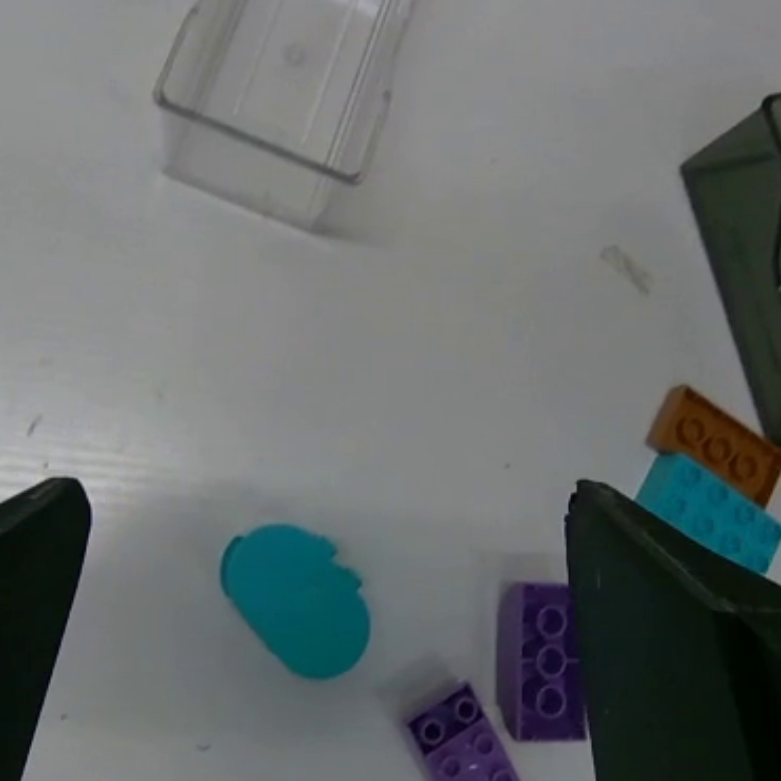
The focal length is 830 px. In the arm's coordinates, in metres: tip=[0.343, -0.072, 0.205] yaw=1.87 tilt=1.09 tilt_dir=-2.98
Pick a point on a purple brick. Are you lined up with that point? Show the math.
Purple brick: pixel (542, 706)
Going straight down, the gripper lands at: (202, 536)
Gap right in the picture ≈ 0.139 m
Gap up in the picture ≈ -0.068 m
Picture right, in the arm's axes = (cos(yaw), sin(yaw)) = (cos(1.87), sin(1.87)) = (-0.295, 0.956)
Picture up, in the arm's axes = (-sin(yaw), cos(yaw)) = (-0.956, -0.295)
Move = gap right · picture right + gap up · picture up = 0.139 · (-0.295, 0.956) + (-0.068) · (-0.956, -0.295) = (0.024, 0.153) m
Target = tip + move = (0.343, -0.072) + (0.024, 0.153) = (0.367, 0.081) m
Distance to move = √(0.024² + 0.153²) = 0.155 m
Lined up (within 0.02 m)? 0.155 ≥ 0.02, so no
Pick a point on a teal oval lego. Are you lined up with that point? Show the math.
Teal oval lego: pixel (299, 601)
Going straight down, the gripper lands at: (202, 536)
Gap right in the picture ≈ 0.034 m
Gap up in the picture ≈ -0.025 m
Picture right, in the arm's axes = (cos(yaw), sin(yaw)) = (cos(1.87), sin(1.87)) = (-0.295, 0.956)
Picture up, in the arm's axes = (-sin(yaw), cos(yaw)) = (-0.956, -0.295)
Move = gap right · picture right + gap up · picture up = 0.034 · (-0.295, 0.956) + (-0.025) · (-0.956, -0.295) = (0.014, 0.040) m
Target = tip + move = (0.343, -0.072) + (0.014, 0.040) = (0.357, -0.032) m
Distance to move = √(0.014² + 0.040²) = 0.042 m
Lined up (within 0.02 m)? 0.042 ≥ 0.02, so no
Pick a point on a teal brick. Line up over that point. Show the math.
Teal brick: pixel (683, 491)
Going straight down, the gripper lands at: (202, 536)
Gap right in the picture ≈ 0.208 m
Gap up in the picture ≈ 0.021 m
Picture right, in the arm's axes = (cos(yaw), sin(yaw)) = (cos(1.87), sin(1.87)) = (-0.295, 0.956)
Picture up, in the arm's axes = (-sin(yaw), cos(yaw)) = (-0.956, -0.295)
Move = gap right · picture right + gap up · picture up = 0.208 · (-0.295, 0.956) + 0.021 · (-0.956, -0.295) = (-0.081, 0.193) m
Target = tip + move = (0.343, -0.072) + (-0.081, 0.193) = (0.262, 0.121) m
Distance to move = √((-0.081)² + 0.193²) = 0.209 m
Lined up before moving (within 0.02 m)? 0.209 ≥ 0.02, so no
